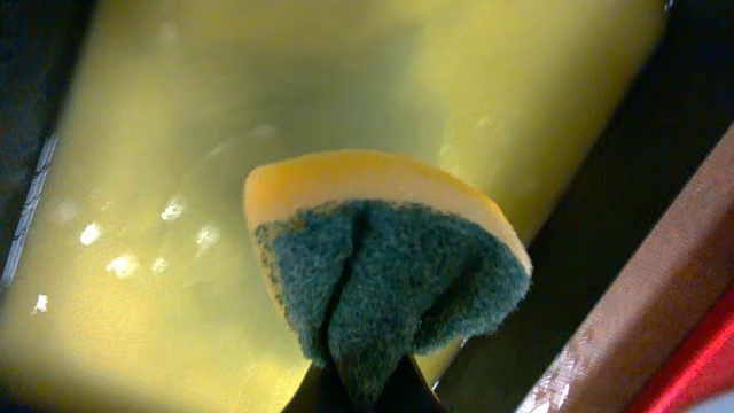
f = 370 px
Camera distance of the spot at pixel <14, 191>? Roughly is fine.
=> Estimated at 0.12 m.
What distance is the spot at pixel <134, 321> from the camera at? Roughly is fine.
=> It's roughly 0.15 m from the lens.
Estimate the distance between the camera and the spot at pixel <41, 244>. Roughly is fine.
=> Estimated at 0.14 m.
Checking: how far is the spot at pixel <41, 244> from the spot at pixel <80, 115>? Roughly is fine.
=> Roughly 0.05 m.
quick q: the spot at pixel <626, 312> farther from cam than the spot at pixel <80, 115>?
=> yes
